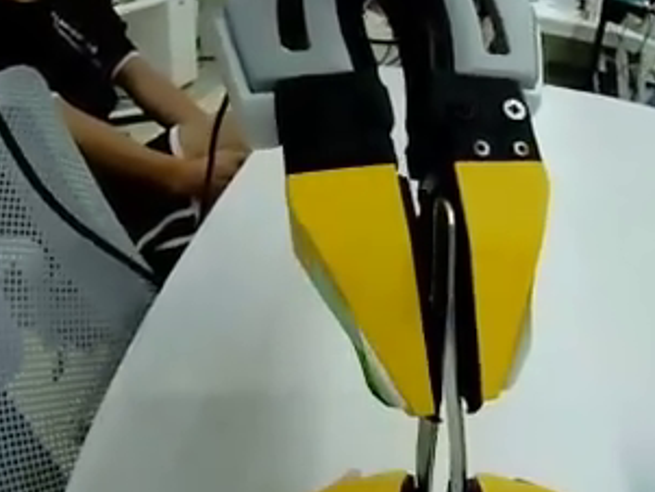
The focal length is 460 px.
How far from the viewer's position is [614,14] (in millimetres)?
1552

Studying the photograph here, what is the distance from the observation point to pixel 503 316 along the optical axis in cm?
8.0

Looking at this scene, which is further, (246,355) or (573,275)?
(573,275)

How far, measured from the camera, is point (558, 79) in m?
2.002

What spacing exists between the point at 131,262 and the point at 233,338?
8.1cm

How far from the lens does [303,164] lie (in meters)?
0.084

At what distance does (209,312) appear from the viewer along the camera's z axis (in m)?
0.252

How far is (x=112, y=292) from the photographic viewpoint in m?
0.247

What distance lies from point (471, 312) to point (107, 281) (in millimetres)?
225

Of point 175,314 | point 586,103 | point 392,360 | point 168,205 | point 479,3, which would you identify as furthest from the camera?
point 168,205

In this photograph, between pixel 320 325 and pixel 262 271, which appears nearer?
pixel 320 325

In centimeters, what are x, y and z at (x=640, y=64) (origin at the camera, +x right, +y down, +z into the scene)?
(141.9, -90.8, 168.8)

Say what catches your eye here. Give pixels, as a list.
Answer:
- metal tweezers (442, 451)

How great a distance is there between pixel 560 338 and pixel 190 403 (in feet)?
0.637

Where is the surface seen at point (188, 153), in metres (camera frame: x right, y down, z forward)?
(-0.218, -0.139, 0.676)

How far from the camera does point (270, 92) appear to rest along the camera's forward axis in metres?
0.091

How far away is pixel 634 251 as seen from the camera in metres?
0.284

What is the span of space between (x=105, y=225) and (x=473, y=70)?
8.80 inches
